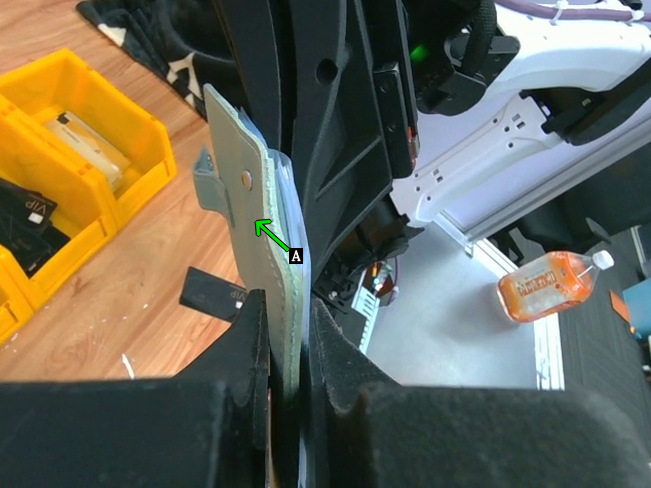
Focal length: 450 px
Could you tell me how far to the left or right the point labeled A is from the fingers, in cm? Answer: 0.9 centimetres to the left.
